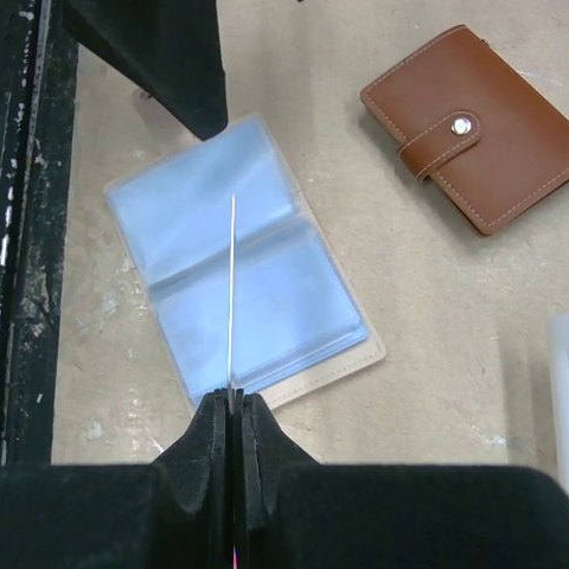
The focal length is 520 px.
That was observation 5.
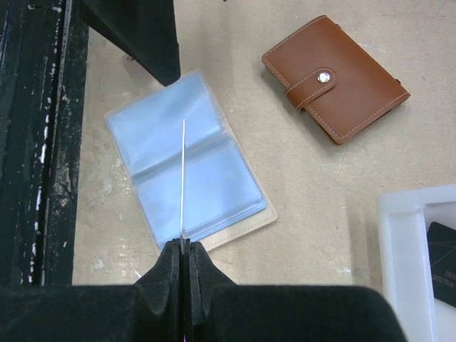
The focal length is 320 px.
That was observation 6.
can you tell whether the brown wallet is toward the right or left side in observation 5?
right

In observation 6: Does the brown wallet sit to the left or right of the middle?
right

